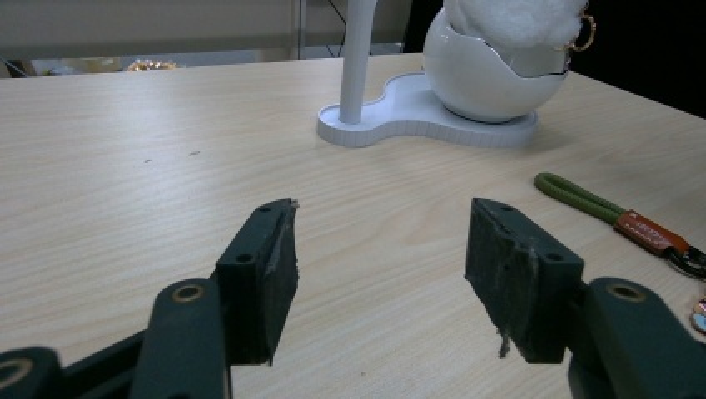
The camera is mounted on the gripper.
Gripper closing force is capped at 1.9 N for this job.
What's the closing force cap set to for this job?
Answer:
The closing force is capped at 1.9 N.
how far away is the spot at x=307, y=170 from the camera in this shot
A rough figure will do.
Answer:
0.28 metres
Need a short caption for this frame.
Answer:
Open gripper over a light wood tabletop
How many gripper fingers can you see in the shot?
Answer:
There are two gripper fingers in view.
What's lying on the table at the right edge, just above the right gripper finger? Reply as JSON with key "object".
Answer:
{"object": "green cord strap with a brown tab and a black clip"}
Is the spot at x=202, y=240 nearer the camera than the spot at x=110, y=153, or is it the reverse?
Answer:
the spot at x=202, y=240
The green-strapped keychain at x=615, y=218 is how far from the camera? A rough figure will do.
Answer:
0.26 metres
